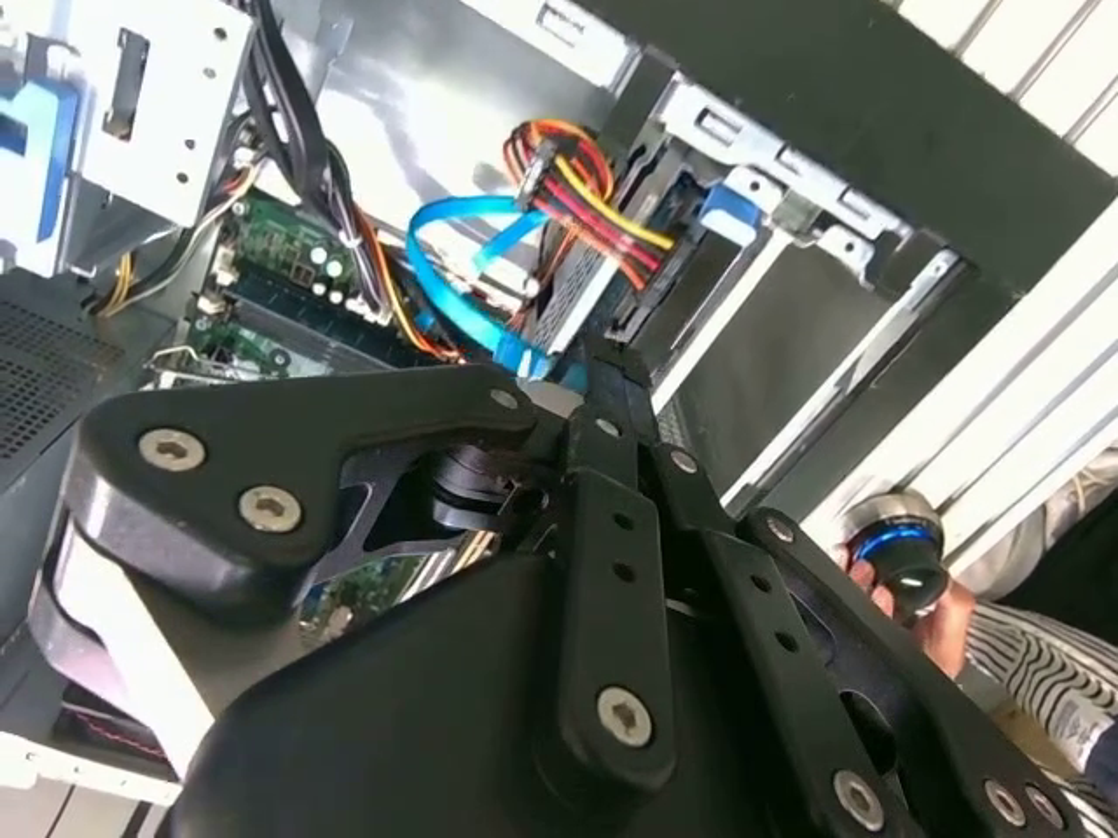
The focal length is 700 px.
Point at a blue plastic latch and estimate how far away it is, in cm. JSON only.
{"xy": [731, 217], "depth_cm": 19.7}
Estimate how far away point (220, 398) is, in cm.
8.1
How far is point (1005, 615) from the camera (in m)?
0.752
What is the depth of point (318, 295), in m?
0.359
